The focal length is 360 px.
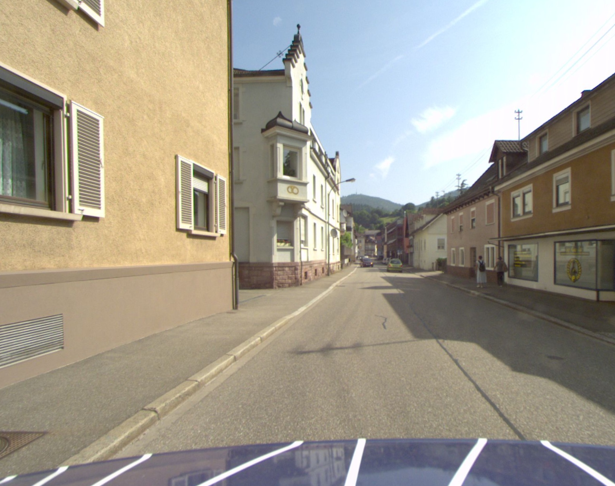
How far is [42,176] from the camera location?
5235 millimetres

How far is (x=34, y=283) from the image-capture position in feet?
16.1

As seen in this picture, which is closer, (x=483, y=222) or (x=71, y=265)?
(x=71, y=265)

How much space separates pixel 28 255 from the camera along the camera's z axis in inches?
192

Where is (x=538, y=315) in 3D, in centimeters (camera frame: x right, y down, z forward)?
(689, 215, 959)

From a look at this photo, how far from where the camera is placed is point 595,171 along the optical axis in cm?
1050

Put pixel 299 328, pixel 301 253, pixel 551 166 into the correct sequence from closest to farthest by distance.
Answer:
pixel 299 328
pixel 551 166
pixel 301 253

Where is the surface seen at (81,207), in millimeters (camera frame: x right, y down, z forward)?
(-3066, -470, 5566)

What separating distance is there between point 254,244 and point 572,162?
14.2 metres

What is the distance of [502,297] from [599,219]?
15.8ft

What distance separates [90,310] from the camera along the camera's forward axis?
5634mm

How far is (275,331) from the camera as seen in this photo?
26.6ft

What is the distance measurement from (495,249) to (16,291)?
20.2m

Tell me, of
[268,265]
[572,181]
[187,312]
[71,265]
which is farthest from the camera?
[268,265]

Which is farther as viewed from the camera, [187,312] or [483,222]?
[483,222]

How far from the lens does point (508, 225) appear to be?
56.8ft

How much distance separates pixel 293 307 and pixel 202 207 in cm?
462

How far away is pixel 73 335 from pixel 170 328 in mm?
2280

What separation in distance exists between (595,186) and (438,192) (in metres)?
51.9

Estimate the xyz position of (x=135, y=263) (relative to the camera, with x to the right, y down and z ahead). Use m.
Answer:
(-2.89, 0.38, 6.70)

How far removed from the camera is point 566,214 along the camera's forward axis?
12.0 meters

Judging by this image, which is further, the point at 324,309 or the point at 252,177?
the point at 252,177

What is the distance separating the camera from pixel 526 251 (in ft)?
57.2
